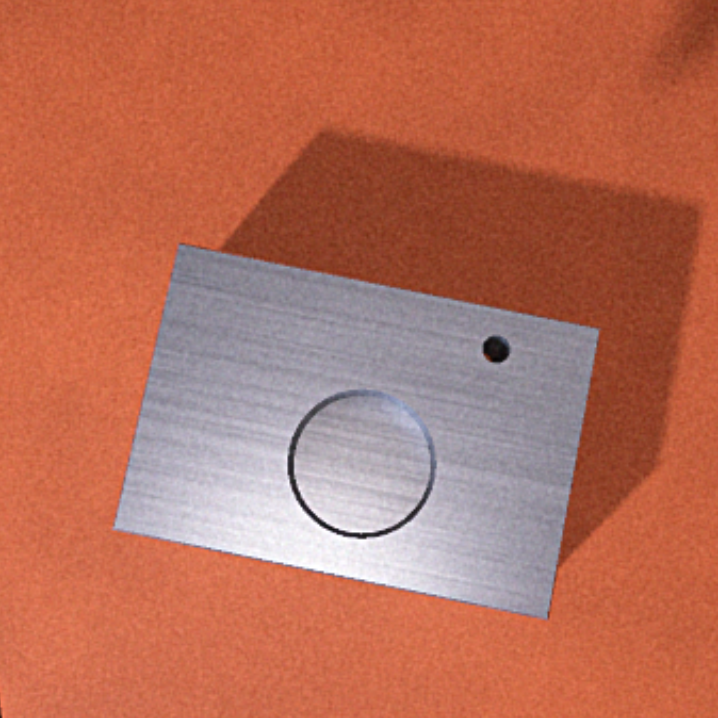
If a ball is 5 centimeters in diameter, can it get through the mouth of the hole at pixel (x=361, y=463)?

No.

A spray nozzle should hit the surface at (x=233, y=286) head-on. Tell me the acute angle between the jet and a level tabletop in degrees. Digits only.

90

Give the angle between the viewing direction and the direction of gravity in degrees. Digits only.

7

